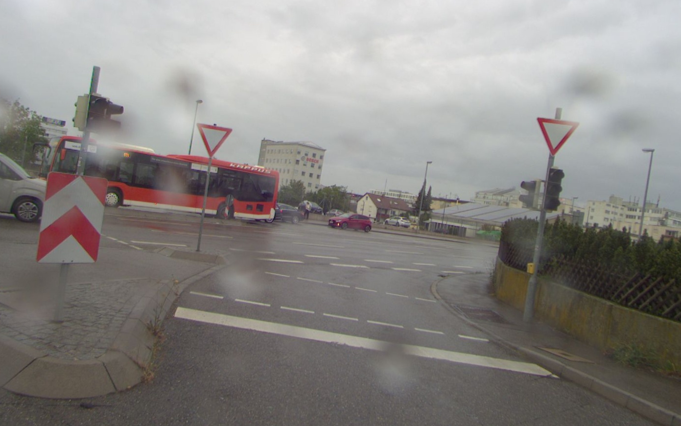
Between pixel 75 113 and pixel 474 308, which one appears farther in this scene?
pixel 474 308

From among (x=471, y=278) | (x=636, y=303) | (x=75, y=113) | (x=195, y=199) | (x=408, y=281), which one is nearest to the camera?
(x=636, y=303)

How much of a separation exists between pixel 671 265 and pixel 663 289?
0.37 meters

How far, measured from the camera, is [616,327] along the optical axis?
7.91 metres

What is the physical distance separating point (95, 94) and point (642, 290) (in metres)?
9.45

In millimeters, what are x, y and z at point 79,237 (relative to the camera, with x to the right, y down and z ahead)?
(-2280, 203, 4186)

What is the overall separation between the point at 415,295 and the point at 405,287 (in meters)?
0.90

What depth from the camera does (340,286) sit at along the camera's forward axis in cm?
1091

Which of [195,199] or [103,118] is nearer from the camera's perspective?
[103,118]

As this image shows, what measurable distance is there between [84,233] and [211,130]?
23.8 feet

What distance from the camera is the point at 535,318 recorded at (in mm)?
10543

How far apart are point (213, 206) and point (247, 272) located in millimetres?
15301

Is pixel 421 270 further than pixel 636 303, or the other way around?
pixel 421 270

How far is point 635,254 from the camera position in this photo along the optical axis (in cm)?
840

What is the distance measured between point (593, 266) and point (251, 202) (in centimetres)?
2084

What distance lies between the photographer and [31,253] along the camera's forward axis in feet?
27.7

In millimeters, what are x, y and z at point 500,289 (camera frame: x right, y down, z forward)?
(4221, 1937, 12959)

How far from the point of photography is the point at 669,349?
7068mm

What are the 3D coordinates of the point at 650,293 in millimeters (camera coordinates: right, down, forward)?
(4787, 1191, 7594)

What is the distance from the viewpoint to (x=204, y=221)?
75.9 feet

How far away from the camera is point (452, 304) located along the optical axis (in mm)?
11268

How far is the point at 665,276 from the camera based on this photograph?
7.43 m

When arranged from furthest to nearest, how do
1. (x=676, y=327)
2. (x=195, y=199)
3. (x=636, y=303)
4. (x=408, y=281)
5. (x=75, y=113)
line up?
1. (x=195, y=199)
2. (x=408, y=281)
3. (x=75, y=113)
4. (x=636, y=303)
5. (x=676, y=327)
